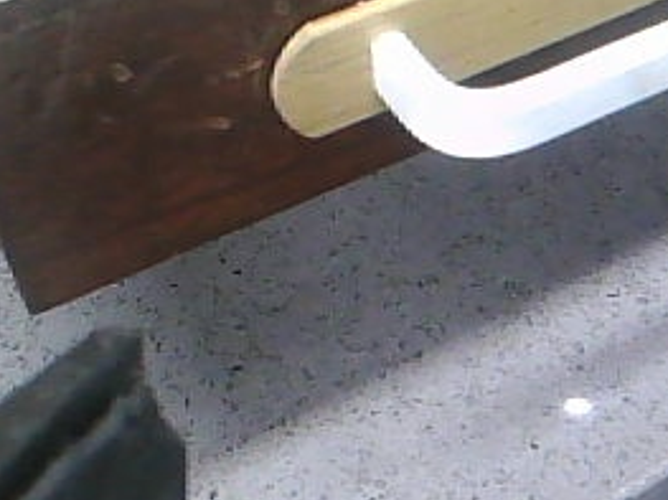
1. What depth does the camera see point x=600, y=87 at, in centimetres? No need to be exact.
I'd estimate 23 cm.
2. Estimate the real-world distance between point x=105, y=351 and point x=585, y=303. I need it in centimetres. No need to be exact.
Best guess: 30 cm.
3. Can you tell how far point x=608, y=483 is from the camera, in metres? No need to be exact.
Around 0.34 m.
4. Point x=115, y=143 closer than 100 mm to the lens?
no
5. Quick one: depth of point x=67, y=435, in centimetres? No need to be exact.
It's 10 cm away.
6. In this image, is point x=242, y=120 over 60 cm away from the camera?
no
